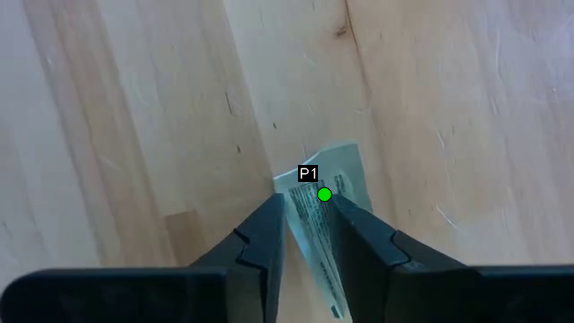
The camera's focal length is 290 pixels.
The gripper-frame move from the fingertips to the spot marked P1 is 0.004 meters right, 0.006 meters up and 0.000 meters forward.
